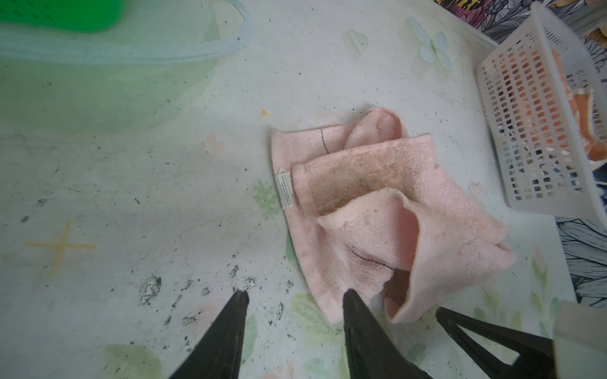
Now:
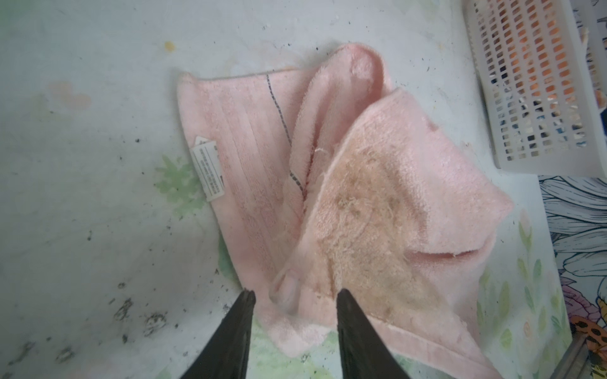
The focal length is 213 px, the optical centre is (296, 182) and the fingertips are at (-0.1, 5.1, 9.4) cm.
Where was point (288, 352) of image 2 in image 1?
[330, 317]
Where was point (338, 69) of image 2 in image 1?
[368, 127]
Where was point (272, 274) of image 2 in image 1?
[320, 263]
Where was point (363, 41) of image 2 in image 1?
[387, 104]
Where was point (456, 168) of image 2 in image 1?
[455, 197]
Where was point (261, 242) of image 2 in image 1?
[314, 239]
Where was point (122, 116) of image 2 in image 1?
[239, 155]
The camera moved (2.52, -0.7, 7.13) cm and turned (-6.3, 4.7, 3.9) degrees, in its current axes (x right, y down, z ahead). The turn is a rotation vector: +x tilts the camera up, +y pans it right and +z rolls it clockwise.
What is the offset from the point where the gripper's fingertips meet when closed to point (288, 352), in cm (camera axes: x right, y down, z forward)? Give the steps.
Match in image 1: (330, 317)
Lens distortion: small
With the camera's turn undone = (330, 317) rotated by (6.3, -4.7, -3.9) degrees = (318, 283)
Parallax in y = 283 - 352 = -69 px
Pixels from centre = 283 - 182 = 101 px
Depth = (focal length × move down - pixels from centre × move ahead) / parallax = (213 × (-0.7) - 101 × 7.13) / (-69) = (-149.1 - 720.13) / (-69) = -869.23 / (-69) = 12.6 cm
Right of the camera ≈ -0.5 cm
Down from the camera ≈ 9.4 cm
From the fingertips = (right, down, depth) - fingertips = (-0.5, 9.4, 12.6) - (-0.1, 5.1, 9.4) = (-0.4, 4.3, 3.2) cm
Between the fingers? no
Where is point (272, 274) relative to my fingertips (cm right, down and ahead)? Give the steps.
Match in image 1: (320, 263)
Lens distortion: small
With the camera's turn undone = (320, 263) rotated by (6.3, -4.7, -3.9) degrees = (306, 236)
Parallax in y = 236 - 274 = -38 px
Pixels from centre = 236 - 182 = 54 px
Depth = (focal length × move down - pixels from centre × move ahead) / parallax = (213 × (-0.7) - 54 × 7.13) / (-38) = (-149.1 - 385.02) / (-38) = -534.12 / (-38) = 14.1 cm
Right of the camera ≈ -1.6 cm
Down from the camera ≈ 5.7 cm
From the fingertips = (right, down, depth) - fingertips = (-1.6, 5.7, 14.1) - (-0.1, 5.1, 9.4) = (-1.5, 0.6, 4.7) cm
Between the fingers? no
